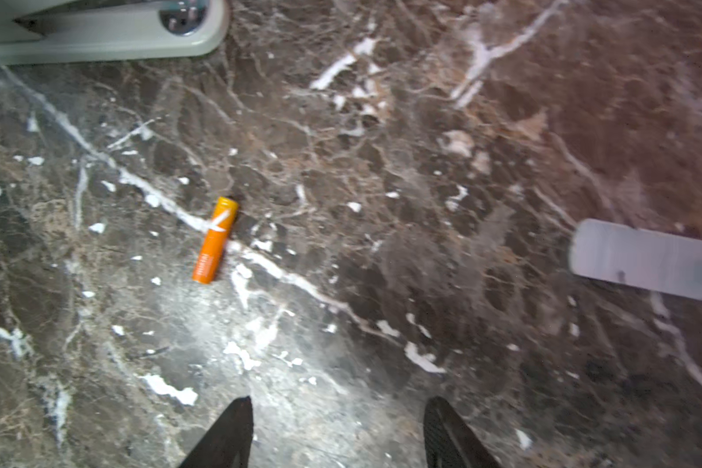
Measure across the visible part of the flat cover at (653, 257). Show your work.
Physical size ≈ 2.6 cm
Opposite edges: (647, 289), (658, 232)
Size in pixels = √((658 - 647)² + (289 - 232)²) = 58 px
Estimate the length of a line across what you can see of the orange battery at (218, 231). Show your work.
Physical size ≈ 4.3 cm
Opposite edges: (201, 282), (230, 198)
Size in pixels = √((230 - 201)² + (282 - 198)²) = 89 px
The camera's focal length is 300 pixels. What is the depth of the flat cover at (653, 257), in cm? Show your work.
Depth = focal length · physical size / size in pixels = 300 · 2.6 / 58 = 13.4 cm
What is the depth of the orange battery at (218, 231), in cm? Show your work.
Depth = focal length · physical size / size in pixels = 300 · 4.3 / 89 = 14.5 cm
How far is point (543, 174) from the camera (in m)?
0.144
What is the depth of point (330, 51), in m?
0.157
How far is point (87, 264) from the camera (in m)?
0.168
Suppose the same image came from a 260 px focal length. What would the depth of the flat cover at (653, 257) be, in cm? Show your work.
Depth = focal length · physical size / size in pixels = 260 · 2.6 / 58 = 11.7 cm
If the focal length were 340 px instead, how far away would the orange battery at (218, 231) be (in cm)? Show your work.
Depth = focal length · physical size / size in pixels = 340 · 4.3 / 89 = 16.4 cm
